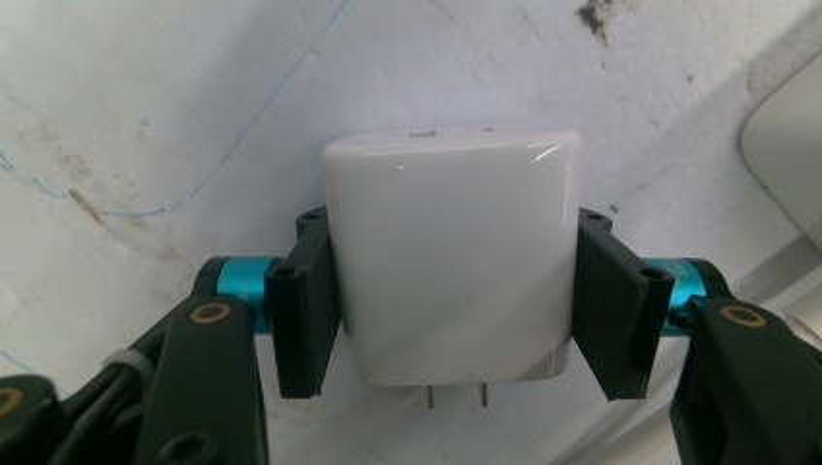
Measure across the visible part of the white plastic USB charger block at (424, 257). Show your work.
Real size ≈ 4.3 cm
Edge pixels: (335, 260), (573, 252)
Size in pixels = √((573 - 335)² + (260 - 252)²) = 238 px
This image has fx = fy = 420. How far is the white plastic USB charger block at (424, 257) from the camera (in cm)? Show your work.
Depth = focal length × real size / size in pixels = 420 × 4.3 / 238 = 7.6 cm
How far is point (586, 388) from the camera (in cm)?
11.6
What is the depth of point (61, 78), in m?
0.09
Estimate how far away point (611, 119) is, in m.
0.09
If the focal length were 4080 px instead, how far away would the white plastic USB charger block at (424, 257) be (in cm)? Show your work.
Depth = focal length × real size / size in pixels = 4080 × 4.3 / 238 = 73.7 cm
